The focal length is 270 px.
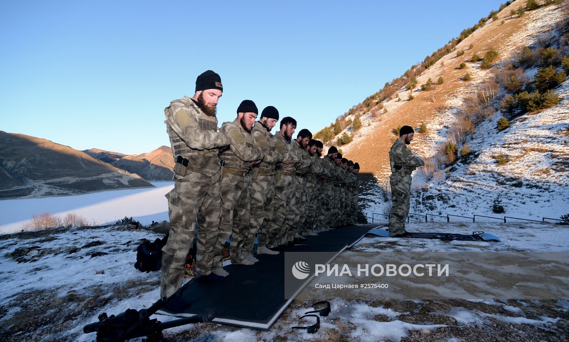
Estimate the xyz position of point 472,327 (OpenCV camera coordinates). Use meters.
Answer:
(1.65, 1.38, 2.39)

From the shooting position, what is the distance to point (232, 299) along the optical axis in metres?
3.01

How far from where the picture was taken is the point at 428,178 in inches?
789

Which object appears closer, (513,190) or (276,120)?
(276,120)

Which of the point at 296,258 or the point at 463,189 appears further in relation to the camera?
the point at 463,189

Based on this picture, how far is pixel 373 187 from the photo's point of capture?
72.6ft

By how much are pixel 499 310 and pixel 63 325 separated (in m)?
4.46

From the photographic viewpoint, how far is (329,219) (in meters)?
9.12

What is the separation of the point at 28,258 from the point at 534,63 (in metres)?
34.5

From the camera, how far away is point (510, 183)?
48.0 ft

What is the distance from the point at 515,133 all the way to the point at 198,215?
2111 cm

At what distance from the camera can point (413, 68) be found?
46.3 metres

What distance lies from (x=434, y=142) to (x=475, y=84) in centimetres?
1026

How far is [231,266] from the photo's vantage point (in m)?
4.31

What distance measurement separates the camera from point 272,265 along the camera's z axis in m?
4.32

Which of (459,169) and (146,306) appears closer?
(146,306)

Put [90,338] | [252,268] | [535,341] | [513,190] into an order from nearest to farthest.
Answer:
[535,341] → [90,338] → [252,268] → [513,190]

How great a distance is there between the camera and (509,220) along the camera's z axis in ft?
40.9

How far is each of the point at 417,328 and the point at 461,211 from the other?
49.7 ft

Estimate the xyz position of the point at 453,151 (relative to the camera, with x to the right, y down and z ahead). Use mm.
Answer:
(12340, -1411, 19922)

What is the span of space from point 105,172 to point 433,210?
60.9m

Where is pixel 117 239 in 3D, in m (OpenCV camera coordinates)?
(-4.92, 2.01, 8.04)

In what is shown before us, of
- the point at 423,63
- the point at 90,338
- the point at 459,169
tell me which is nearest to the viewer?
the point at 90,338
